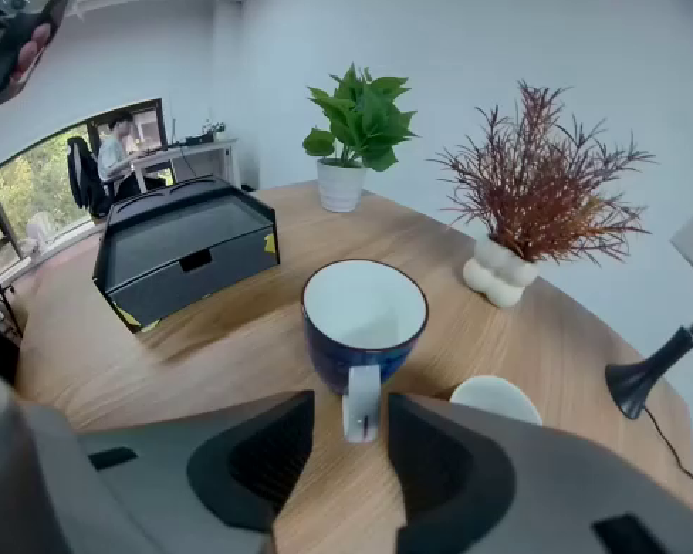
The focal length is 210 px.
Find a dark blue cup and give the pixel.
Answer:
(364,311)

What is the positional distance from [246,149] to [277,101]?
0.925 meters

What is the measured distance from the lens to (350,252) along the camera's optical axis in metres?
0.334

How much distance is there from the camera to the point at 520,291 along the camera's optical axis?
240mm

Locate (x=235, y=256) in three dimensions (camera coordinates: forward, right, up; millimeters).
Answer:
(232, -129, 25)

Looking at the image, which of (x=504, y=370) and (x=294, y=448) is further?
(x=504, y=370)

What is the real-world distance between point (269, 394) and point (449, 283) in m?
0.272

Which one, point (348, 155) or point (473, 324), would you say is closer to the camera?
point (473, 324)

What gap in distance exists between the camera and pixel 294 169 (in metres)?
1.742

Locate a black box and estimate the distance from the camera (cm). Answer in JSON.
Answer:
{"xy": [178, 249], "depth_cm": 20.8}

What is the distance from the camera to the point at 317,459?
12.3cm

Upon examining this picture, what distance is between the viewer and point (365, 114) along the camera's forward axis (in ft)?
0.987

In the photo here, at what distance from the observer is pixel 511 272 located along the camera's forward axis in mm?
231

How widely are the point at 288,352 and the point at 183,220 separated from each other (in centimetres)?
23.7

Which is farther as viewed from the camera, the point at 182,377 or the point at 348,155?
the point at 348,155

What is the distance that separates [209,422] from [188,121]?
366.1 cm

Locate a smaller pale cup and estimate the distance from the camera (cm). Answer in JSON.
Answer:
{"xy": [494, 398], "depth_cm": 10.7}

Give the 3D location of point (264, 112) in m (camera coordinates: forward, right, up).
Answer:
(1.716, -0.779, 1.577)

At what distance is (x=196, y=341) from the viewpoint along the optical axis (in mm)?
184

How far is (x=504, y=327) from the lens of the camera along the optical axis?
0.238 metres
